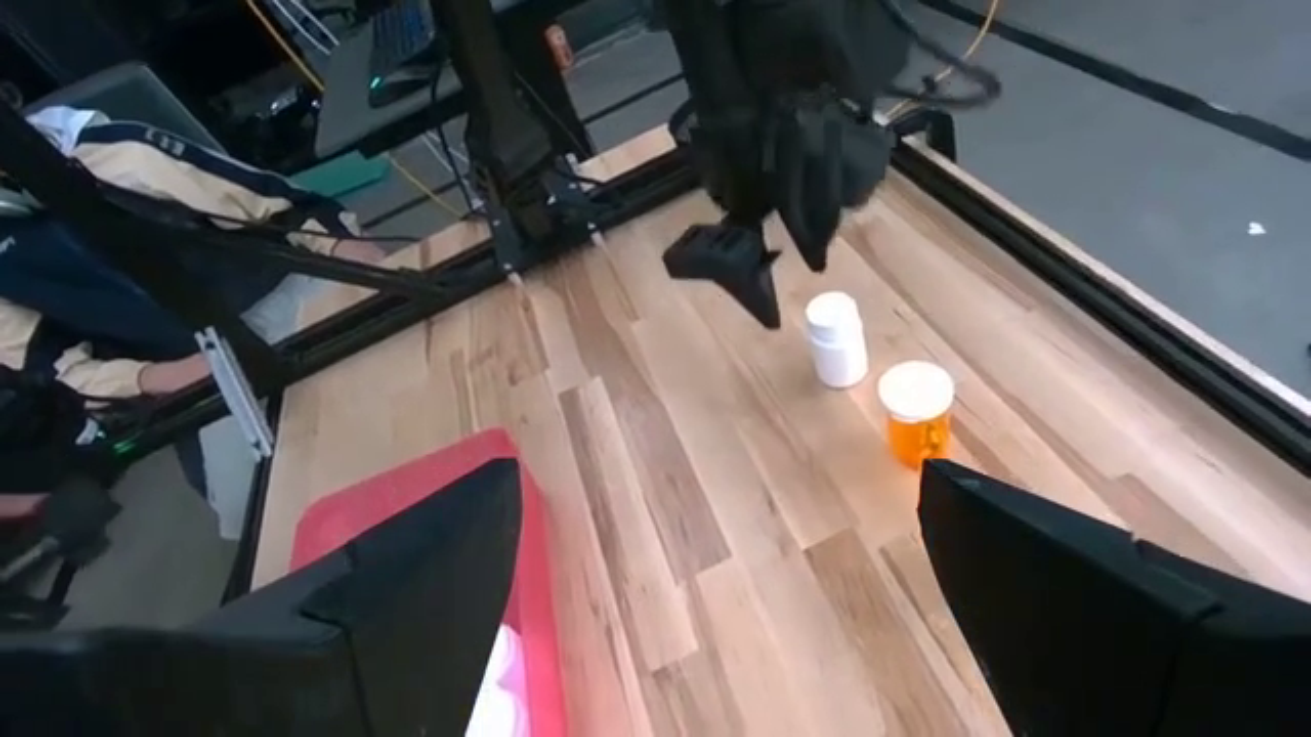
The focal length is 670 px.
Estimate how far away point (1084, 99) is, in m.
2.014
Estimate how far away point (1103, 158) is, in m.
1.816
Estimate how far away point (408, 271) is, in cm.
76.4
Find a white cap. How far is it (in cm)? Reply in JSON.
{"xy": [916, 387], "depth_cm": 42.5}
